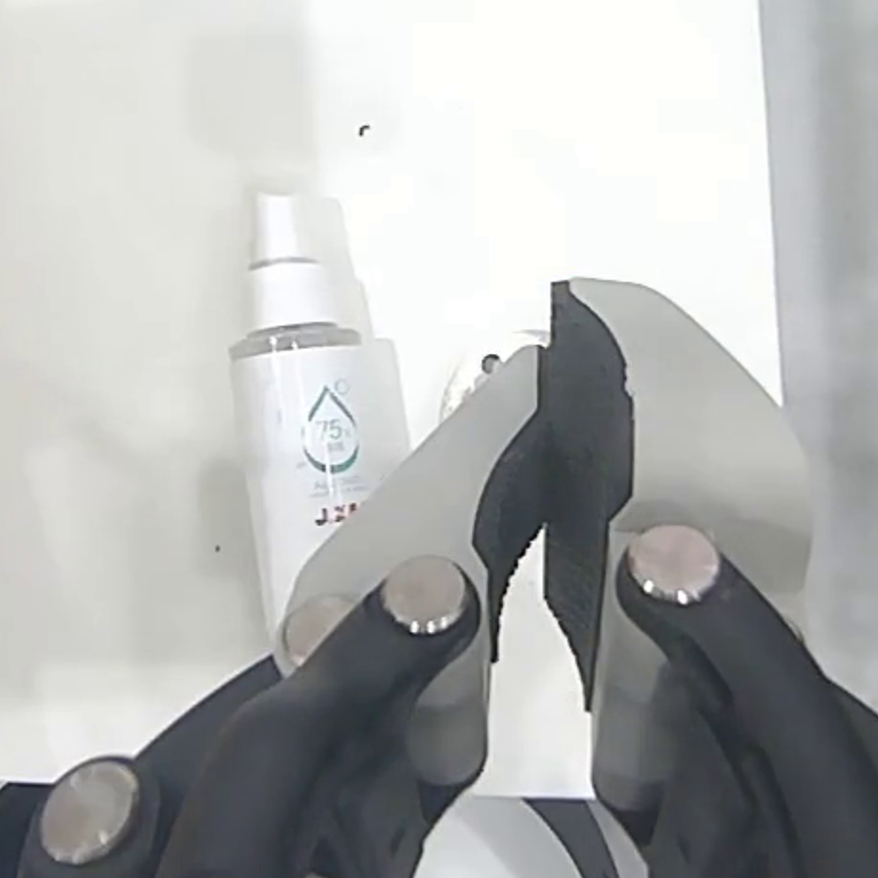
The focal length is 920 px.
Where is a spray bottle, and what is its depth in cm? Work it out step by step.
Pixel: (313, 391)
Opposite edges: (239, 414), (398, 391)
Apparent size = √((398 - 239)² + (414 - 391)²) = 161 px
Actual size ≈ 4.7 cm
Distance = focal length × actual size / apparent size = 920 × 4.7 / 161 = 26.9 cm
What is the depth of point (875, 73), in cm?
89.2
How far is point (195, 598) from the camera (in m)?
0.300
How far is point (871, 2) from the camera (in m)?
0.897
